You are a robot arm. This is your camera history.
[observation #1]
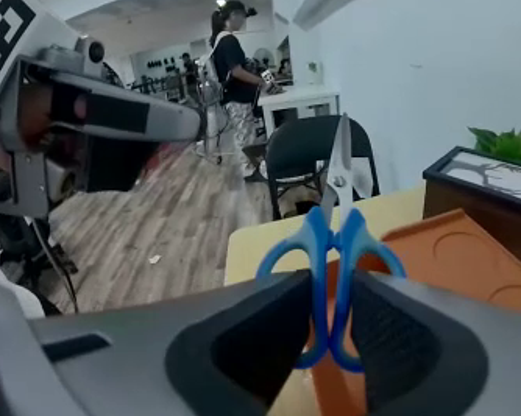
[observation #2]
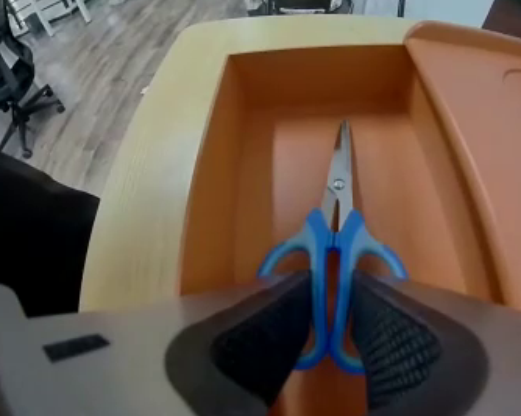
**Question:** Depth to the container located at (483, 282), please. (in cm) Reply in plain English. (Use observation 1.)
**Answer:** Seen from the camera, the container located at (483, 282) lies at a depth of 19 centimeters.

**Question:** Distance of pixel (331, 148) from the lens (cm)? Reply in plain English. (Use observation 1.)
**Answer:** The z-distance from the camera to pixel (331, 148) is 93 centimeters.

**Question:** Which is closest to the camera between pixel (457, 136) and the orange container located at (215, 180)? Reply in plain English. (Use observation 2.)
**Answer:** Checking pixel (457, 136) against the orange container located at (215, 180), the one with less depth is pixel (457, 136).

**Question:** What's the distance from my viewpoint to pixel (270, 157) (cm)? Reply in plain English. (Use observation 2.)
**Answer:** From where the picture was taken, pixel (270, 157) is about 17 centimeters away.

